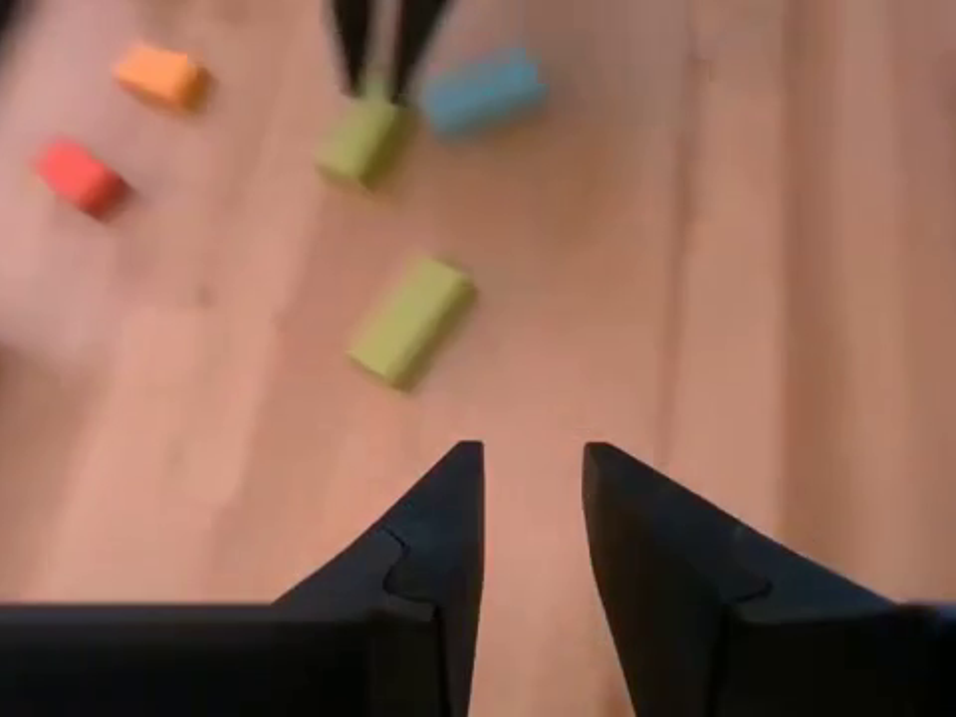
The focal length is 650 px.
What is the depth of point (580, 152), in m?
0.330
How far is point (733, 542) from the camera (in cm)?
6.9
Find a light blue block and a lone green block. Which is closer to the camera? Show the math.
Light blue block: at (482, 90), depth ≈ 34.0 cm
Lone green block: at (409, 317), depth ≈ 30.3 cm
Comparison: 30.3 < 34.0
Closer: lone green block
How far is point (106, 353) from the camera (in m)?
0.350
